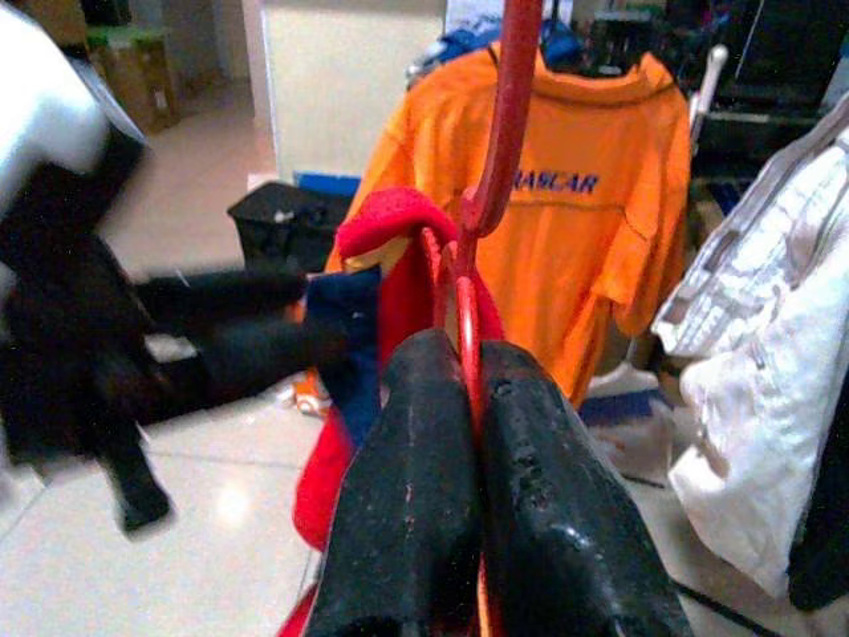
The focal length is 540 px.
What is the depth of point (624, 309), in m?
0.742
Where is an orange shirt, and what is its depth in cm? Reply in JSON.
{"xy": [585, 251], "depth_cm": 72.1}
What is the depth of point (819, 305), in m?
0.425
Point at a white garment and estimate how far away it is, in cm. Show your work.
Pixel: (764, 394)
Endpoints: (715, 552), (826, 151)
Size in pixels = sqrt((826 - 715)^2 + (552 - 151)^2) = 416 px
Physical size: about 38.8 cm
Distance from the camera = focal length * physical size / size in pixels = 540 * 38.8 / 416 = 50.4 cm
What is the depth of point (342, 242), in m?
0.181
